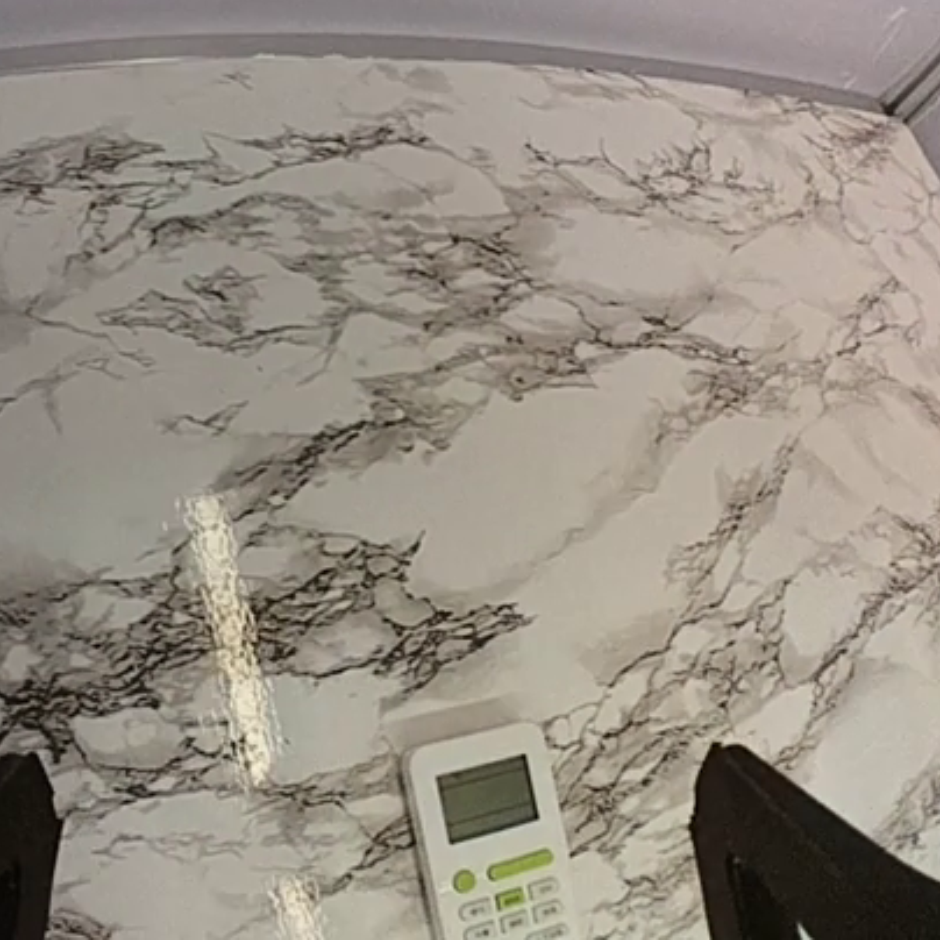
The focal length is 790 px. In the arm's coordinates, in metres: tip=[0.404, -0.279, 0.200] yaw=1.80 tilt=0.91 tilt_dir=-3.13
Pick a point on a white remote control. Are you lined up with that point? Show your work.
White remote control: at (487, 822)
Where the gripper would land if lowered straight down: (237, 778)
Error right in the image ≈ 0.090 m
Error up in the image ≈ -0.018 m
Image right, in the arm's axes = (cos(yaw), sin(yaw)) = (cos(1.80), sin(1.80)) = (-0.227, 0.974)
Image up, in the arm's axes = (-sin(yaw), cos(yaw)) = (-0.974, -0.227)
Move = error right * image right + error up * image up = 0.090 * (-0.227, 0.974) + (-0.018) * (-0.974, -0.227) = (-0.003, 0.092) m
Target = tip + move = (0.404, -0.279) + (-0.003, 0.092) = (0.401, -0.187) m
Length of the move = sqrt((-0.003)^2 + 0.092^2) = 0.092 m
Lined up (within 0.02 m)? 0.092 >= 0.02, so no
